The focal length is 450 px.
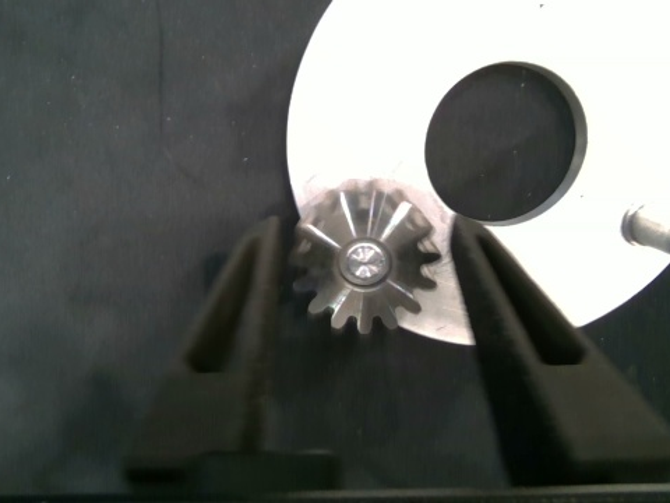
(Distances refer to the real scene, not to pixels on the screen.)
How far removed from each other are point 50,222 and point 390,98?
130 mm

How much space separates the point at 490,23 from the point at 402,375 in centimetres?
12.3

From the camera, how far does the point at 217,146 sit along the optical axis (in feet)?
0.504

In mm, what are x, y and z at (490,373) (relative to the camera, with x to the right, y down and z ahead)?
(31, 25, 92)

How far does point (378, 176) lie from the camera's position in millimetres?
146

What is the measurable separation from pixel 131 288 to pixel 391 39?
12.6 centimetres

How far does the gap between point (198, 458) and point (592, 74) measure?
0.477 ft

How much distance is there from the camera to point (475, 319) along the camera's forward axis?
101mm

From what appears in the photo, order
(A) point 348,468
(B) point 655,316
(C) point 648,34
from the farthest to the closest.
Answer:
1. (A) point 348,468
2. (B) point 655,316
3. (C) point 648,34

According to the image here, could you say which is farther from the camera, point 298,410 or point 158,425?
point 298,410

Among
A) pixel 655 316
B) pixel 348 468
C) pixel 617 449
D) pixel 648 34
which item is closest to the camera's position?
pixel 617 449

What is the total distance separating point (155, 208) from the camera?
0.161 metres

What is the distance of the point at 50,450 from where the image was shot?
0.630 ft

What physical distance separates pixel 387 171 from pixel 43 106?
12.0 centimetres

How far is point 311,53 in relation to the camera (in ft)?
0.448

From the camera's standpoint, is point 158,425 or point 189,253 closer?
point 158,425

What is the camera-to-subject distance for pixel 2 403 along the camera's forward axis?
0.613 ft

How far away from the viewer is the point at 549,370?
0.246 ft

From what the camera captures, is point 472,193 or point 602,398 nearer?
point 602,398

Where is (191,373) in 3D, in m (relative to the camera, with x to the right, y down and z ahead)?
(-0.024, 0.020, 0.075)

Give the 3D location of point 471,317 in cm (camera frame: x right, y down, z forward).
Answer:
(3.1, 1.5, 10.4)

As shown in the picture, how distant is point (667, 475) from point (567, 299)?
0.324ft

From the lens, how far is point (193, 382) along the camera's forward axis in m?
0.073
